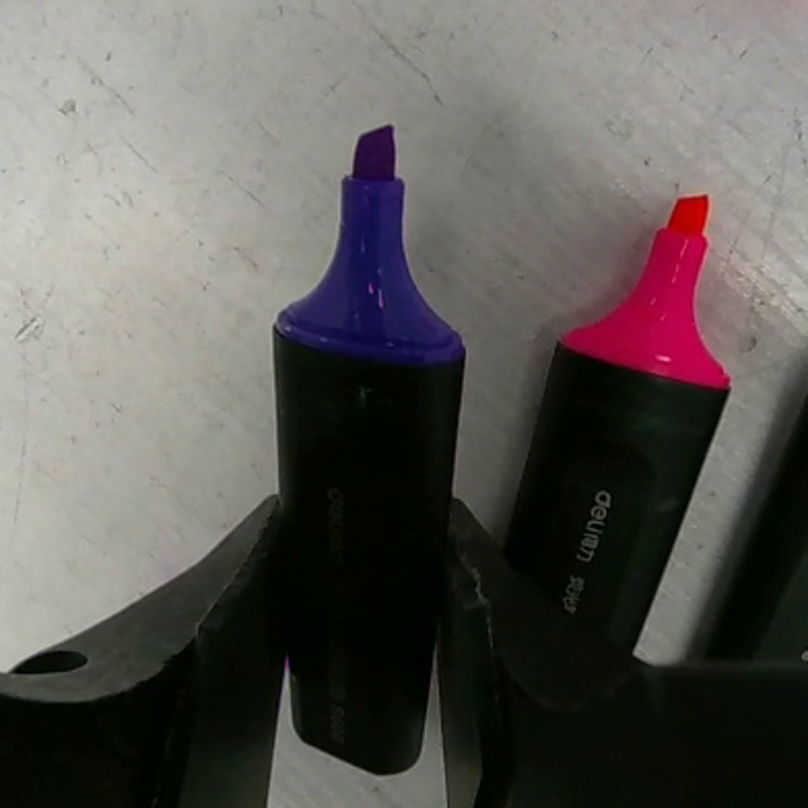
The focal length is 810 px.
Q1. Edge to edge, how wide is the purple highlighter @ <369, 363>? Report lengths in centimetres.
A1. 2.5 centimetres

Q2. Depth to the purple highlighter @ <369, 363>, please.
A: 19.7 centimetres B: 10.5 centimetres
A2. B

